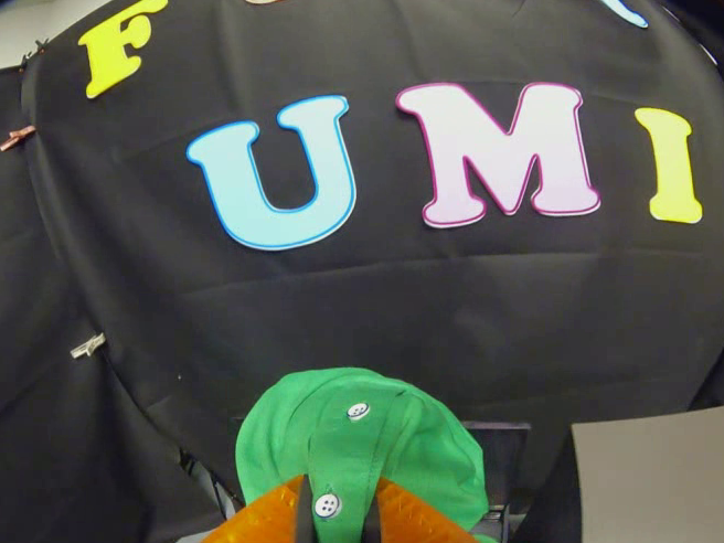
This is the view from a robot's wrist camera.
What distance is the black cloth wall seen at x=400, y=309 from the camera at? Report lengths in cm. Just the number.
71.5
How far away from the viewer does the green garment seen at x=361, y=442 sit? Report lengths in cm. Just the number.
12.5
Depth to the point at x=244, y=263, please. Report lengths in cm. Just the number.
71.0
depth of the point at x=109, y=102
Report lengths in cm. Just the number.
59.7
